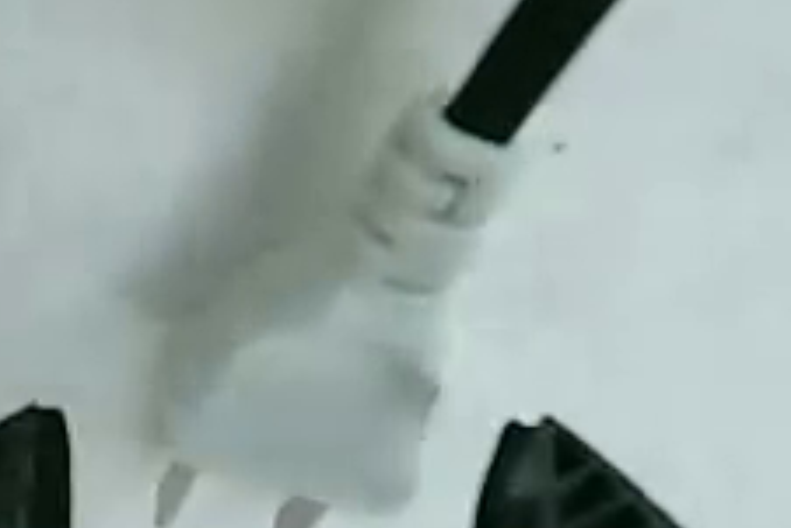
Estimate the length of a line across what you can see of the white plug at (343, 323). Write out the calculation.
Actual size ~ 1.9 cm
Edge pixels: (226, 289), (444, 353)
Size in the image = sqrt((444 - 226)**2 + (353 - 289)**2) = 227 px
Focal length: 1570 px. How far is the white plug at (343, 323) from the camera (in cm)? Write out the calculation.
Depth = focal length * actual size / size in the image = 1570 * 1.9 / 227 = 13.1 cm
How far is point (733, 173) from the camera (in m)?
0.12
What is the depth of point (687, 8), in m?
0.12
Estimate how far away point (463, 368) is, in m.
0.14
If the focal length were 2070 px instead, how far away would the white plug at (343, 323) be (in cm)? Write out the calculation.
Depth = focal length * actual size / size in the image = 2070 * 1.9 / 227 = 17.3 cm
